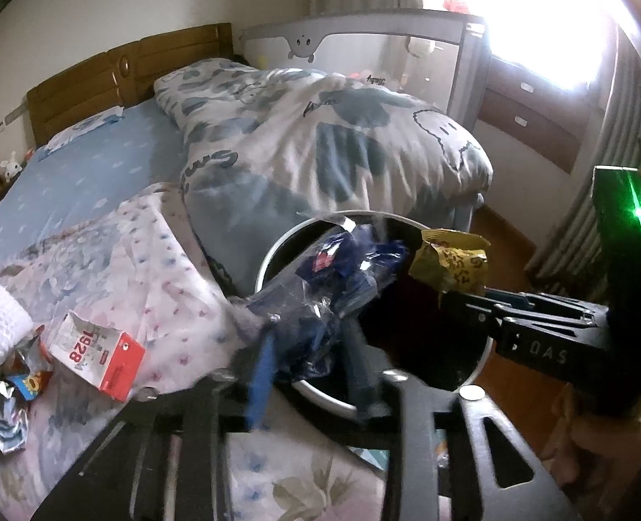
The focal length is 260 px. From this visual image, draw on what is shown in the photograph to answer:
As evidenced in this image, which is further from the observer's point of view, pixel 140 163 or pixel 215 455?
pixel 140 163

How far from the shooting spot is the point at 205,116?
0.57m

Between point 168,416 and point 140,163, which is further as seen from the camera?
point 140,163

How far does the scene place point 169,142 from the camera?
0.69m

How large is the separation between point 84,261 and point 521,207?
173.1cm

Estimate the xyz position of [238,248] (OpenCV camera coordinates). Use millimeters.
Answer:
(-90, -13, 280)

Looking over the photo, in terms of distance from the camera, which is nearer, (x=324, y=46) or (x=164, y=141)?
(x=164, y=141)

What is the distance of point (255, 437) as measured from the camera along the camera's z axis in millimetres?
131

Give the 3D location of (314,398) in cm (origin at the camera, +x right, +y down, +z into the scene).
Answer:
(-0.3, 8.2, 14.0)

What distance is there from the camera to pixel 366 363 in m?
0.08

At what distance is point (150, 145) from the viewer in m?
0.69

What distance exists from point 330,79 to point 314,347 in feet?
2.45

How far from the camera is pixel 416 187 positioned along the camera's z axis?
13.74 inches

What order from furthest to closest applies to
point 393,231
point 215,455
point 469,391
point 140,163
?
point 140,163
point 393,231
point 469,391
point 215,455

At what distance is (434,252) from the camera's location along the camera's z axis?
0.18 meters

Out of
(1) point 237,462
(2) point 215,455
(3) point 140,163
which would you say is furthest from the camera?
(3) point 140,163

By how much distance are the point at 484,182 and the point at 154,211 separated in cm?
57.6

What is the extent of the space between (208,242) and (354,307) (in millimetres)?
229

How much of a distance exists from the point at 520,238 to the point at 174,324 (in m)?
1.67

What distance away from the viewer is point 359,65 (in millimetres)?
810

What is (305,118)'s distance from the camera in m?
0.41

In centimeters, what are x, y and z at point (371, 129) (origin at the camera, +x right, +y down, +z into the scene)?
(8.2, -20.4, 36.9)

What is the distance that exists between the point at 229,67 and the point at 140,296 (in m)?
1.77
